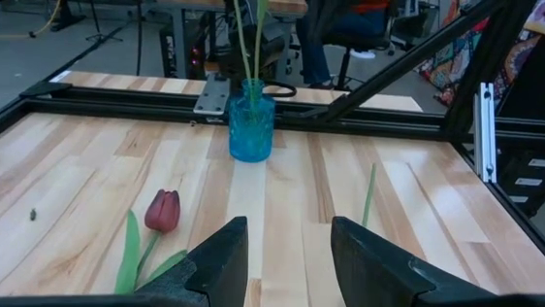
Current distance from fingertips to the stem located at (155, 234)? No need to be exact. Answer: About 26 cm
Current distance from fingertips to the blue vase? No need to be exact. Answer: About 33 cm
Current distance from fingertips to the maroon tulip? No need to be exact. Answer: About 24 cm
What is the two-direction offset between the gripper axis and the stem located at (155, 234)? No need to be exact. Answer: 12 cm left and 12 cm down
